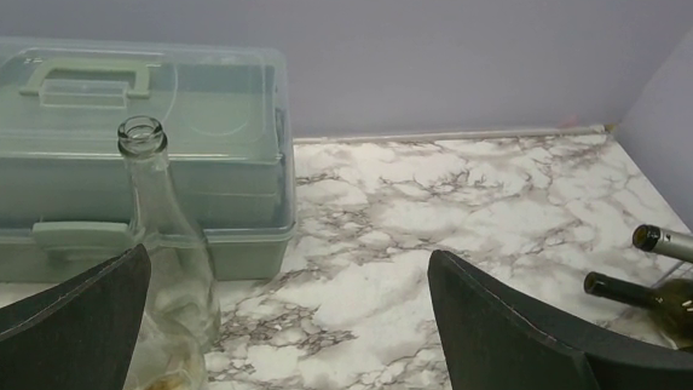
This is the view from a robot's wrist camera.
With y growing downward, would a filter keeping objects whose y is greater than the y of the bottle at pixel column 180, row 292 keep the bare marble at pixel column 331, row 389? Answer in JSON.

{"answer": "yes"}

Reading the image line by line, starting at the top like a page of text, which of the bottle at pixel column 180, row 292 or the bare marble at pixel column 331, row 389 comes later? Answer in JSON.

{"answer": "the bare marble"}

